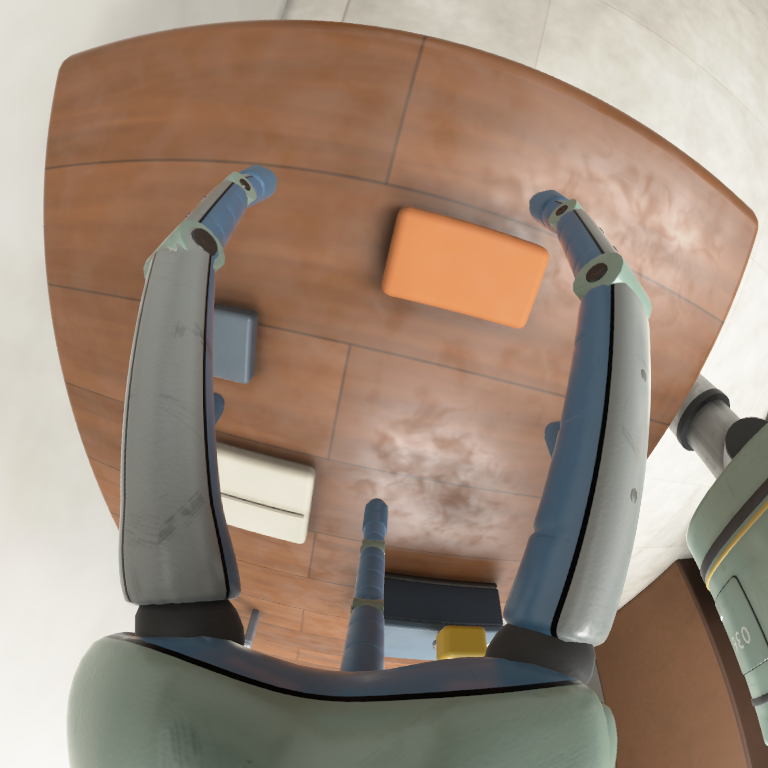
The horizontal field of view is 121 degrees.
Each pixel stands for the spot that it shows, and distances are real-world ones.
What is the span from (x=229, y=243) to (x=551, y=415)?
346 millimetres

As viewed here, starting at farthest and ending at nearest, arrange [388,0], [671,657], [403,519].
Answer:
1. [671,657]
2. [388,0]
3. [403,519]

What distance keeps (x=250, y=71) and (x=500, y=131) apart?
8.03 inches

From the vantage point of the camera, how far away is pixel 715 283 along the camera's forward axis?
25.5cm

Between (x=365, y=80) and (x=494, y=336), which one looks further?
(x=494, y=336)

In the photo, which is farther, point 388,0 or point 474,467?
point 388,0

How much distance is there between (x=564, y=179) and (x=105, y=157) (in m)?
0.415

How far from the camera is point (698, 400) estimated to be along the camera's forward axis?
0.436 m

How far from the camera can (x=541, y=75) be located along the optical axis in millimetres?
193

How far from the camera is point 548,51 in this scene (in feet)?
2.295

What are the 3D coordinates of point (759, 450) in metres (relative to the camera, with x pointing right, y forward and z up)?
(0.431, 0.253, -0.076)

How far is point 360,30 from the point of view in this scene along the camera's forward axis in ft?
0.605

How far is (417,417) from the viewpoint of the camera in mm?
354

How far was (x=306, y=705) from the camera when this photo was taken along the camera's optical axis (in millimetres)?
25

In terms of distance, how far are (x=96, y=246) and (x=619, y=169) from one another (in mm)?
497

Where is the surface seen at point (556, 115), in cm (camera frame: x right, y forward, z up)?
(13.5, 20.7, 21.0)

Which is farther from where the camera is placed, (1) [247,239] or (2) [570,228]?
(1) [247,239]

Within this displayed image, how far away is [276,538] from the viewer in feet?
1.556

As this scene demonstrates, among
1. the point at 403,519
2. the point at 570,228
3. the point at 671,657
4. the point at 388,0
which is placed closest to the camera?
the point at 570,228

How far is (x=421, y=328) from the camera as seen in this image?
30.8cm

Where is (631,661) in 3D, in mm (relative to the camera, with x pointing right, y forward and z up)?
(2080, 1911, -2332)

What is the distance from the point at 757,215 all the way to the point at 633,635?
123.65 inches

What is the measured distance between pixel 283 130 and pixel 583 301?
0.271 meters
